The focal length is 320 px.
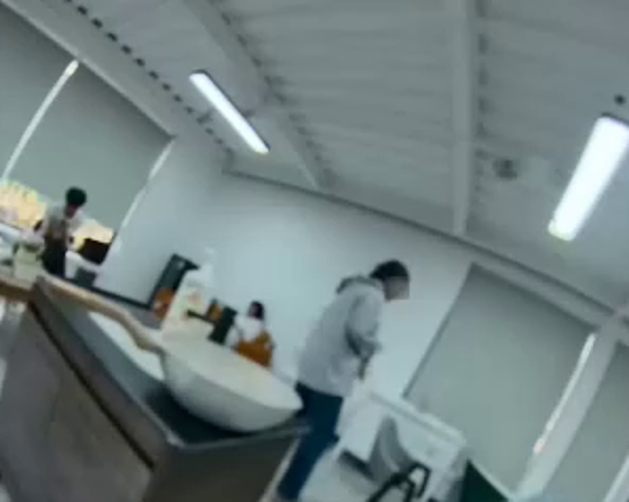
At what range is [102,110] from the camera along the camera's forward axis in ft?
11.41

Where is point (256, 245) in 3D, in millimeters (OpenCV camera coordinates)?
(-776, -85, 4334)

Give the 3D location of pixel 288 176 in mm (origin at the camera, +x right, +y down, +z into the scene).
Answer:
(-360, -1048, 4570)

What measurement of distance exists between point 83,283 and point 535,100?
487.6 cm

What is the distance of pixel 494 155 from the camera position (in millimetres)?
2398

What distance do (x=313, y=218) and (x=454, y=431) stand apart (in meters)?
3.02

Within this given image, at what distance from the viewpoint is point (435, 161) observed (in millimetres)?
2902

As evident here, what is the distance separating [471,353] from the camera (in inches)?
117.22

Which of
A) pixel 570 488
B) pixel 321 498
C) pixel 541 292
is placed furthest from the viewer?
pixel 541 292

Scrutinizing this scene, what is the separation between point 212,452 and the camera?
407 millimetres

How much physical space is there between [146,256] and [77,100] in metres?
2.23

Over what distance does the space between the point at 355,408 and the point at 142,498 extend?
303.8cm

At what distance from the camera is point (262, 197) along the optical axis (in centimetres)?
467.1

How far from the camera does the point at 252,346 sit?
11.130ft

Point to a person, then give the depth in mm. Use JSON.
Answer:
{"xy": [336, 363], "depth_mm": 1598}

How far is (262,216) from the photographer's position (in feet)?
14.83

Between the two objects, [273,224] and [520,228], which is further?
[273,224]

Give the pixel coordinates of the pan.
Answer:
(226,384)

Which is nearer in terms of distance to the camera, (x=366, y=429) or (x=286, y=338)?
(x=366, y=429)
